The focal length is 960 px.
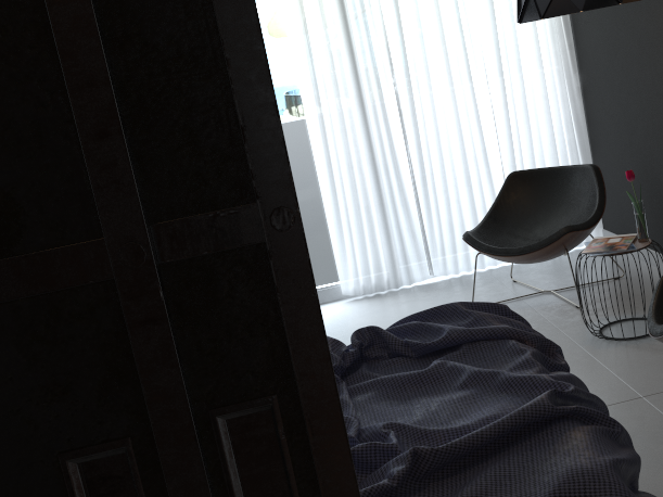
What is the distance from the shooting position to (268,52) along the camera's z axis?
6.20 meters

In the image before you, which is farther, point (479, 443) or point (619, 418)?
point (619, 418)

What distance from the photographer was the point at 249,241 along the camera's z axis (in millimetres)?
844

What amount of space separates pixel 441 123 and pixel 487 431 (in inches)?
160

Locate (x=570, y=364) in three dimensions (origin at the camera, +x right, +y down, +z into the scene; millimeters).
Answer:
(1106, 536, 4386)

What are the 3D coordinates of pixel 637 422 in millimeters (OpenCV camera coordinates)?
(1175, 670, 3625)

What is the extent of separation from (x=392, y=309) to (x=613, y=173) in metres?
1.67

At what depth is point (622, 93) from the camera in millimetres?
5594

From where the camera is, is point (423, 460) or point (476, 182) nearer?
point (423, 460)

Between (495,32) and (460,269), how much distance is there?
1.59 meters

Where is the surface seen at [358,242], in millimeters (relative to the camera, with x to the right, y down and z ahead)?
(182, -40, 6360)

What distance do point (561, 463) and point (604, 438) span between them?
238 millimetres

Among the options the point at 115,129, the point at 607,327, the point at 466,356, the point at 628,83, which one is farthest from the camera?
the point at 628,83

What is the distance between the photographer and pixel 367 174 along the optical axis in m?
6.30

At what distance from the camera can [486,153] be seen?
628cm

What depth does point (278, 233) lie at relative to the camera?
0.84 m

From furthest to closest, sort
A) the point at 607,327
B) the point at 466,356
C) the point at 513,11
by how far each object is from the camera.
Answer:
the point at 513,11 → the point at 607,327 → the point at 466,356

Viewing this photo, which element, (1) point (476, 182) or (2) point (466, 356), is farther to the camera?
(1) point (476, 182)

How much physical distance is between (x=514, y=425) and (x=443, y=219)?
401 centimetres

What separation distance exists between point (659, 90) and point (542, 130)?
1341mm

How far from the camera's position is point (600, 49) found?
5.79 m

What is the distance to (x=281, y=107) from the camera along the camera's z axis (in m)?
6.27

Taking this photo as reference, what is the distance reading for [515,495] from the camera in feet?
7.35
